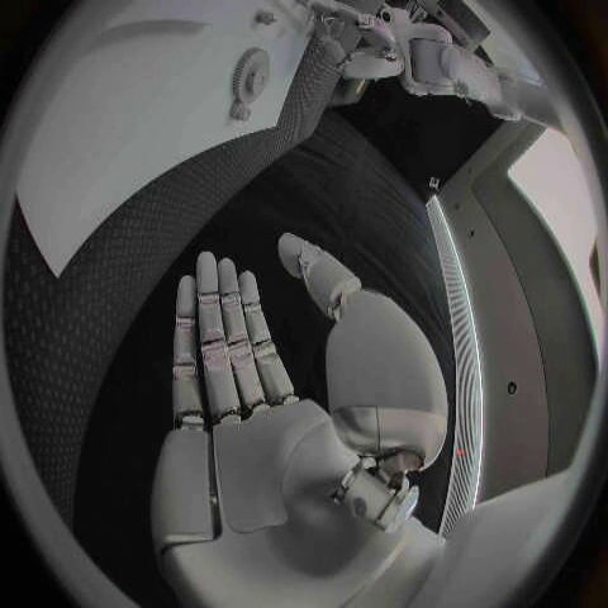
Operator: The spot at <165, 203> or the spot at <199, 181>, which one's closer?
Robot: the spot at <165, 203>
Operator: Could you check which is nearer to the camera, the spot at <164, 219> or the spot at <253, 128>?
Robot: the spot at <164, 219>
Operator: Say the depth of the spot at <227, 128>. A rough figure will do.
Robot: 0.16 m
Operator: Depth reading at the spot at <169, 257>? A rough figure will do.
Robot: 0.20 m
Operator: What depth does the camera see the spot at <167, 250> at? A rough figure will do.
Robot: 0.19 m
